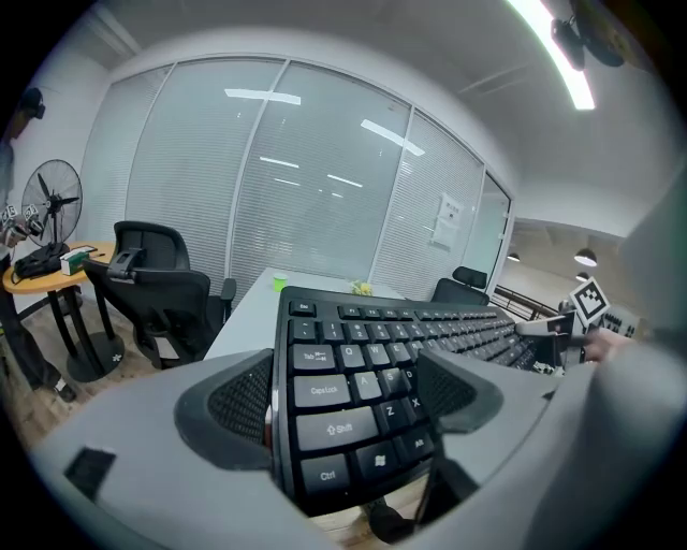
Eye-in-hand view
The camera's distance to point <486, 261> is greater than its distance to point <385, 181> by 25.6 inches.
The camera's distance to point <441, 136> is greater than its distance to point <223, 321> by 7.0 inches.
The camera is separated from point <253, 140> by 30.6 inches.
From point <486, 261> to point <441, 136> it is 63.5 inches.
From the lens, point <252, 279> is about 41.9 inches away.
The distance separating point <253, 140> and point <251, 276> is roughly 36.5 inches.
Point <223, 321> and point <385, 181> are 58.3 inches apart.
